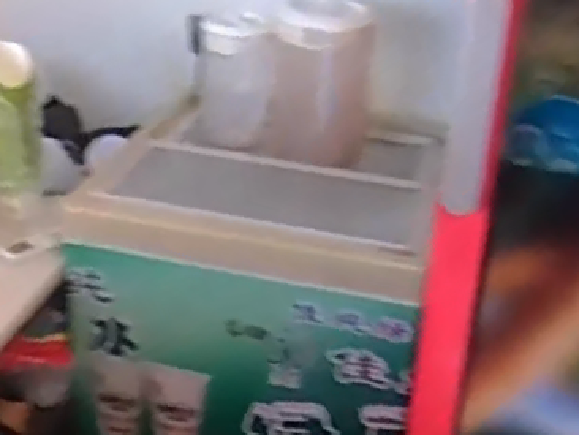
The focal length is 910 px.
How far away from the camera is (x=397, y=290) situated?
1.34 meters

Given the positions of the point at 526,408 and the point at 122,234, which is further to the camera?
the point at 122,234

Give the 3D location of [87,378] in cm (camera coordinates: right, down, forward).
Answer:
(-33.8, 27.0, 154.7)

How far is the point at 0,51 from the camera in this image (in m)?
1.46

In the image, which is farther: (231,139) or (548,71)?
(231,139)

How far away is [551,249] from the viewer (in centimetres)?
100.5

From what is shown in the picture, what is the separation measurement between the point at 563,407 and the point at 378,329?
0.37 m

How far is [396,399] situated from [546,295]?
1.542 ft

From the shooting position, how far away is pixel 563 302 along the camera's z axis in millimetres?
1032

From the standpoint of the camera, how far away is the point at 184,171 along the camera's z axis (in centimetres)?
165.9

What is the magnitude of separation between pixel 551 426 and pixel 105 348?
0.76 m

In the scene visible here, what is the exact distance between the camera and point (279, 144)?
1.64 meters

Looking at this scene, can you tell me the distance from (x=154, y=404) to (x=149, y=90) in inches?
33.42

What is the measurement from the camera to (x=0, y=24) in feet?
6.89

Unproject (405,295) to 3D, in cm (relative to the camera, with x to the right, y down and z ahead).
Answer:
(17.1, 11.4, 133.2)

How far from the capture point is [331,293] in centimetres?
138.8

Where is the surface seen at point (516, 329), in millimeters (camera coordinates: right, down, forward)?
(266, 132, 1054)

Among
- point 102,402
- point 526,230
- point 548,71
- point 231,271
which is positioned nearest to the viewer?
point 526,230

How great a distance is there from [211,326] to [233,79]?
1.651ft

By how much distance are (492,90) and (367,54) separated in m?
0.68

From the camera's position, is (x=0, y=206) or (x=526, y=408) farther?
(x=0, y=206)

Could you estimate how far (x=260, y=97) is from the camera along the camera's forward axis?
1.68m

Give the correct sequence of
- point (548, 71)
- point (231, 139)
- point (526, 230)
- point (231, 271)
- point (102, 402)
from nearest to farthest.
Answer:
point (526, 230) < point (548, 71) < point (231, 271) < point (102, 402) < point (231, 139)
